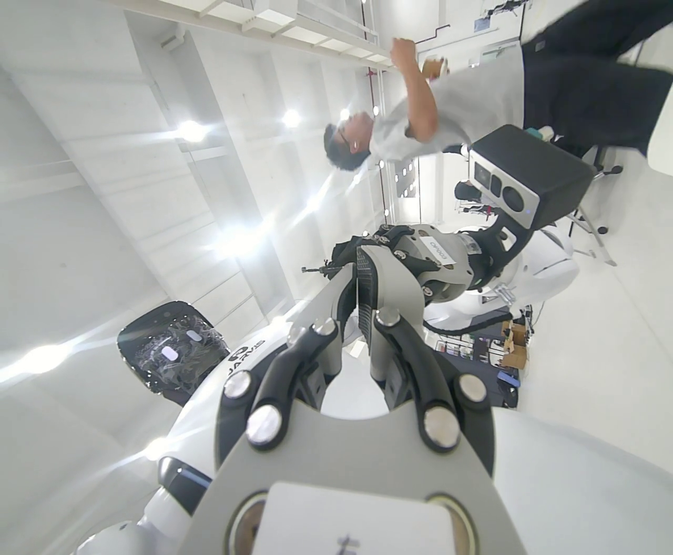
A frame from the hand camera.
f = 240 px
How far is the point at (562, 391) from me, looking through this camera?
Around 2293 mm.
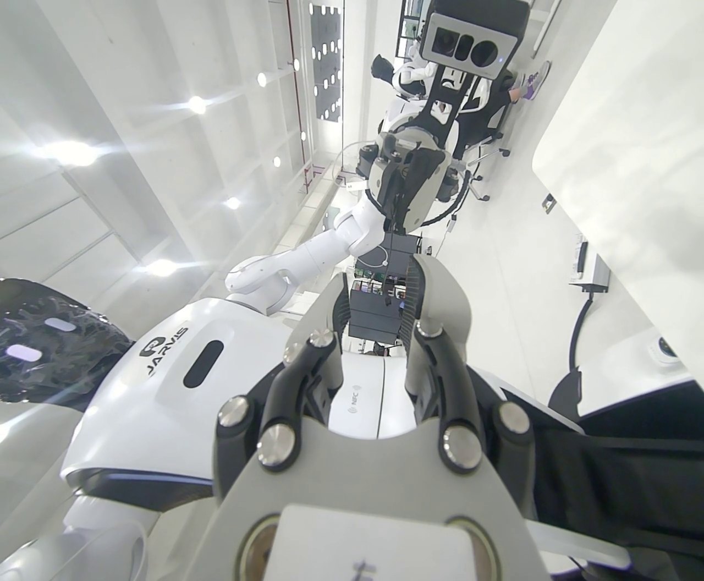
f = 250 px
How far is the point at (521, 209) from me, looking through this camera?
Around 1868 mm.
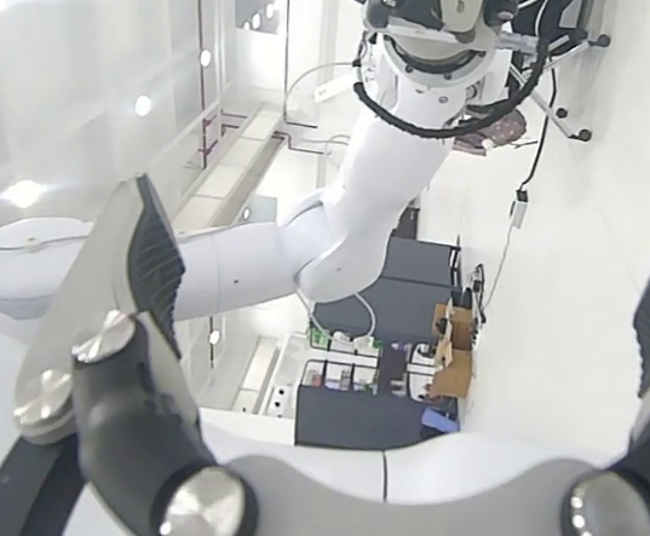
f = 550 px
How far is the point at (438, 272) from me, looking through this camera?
Around 4431 mm.
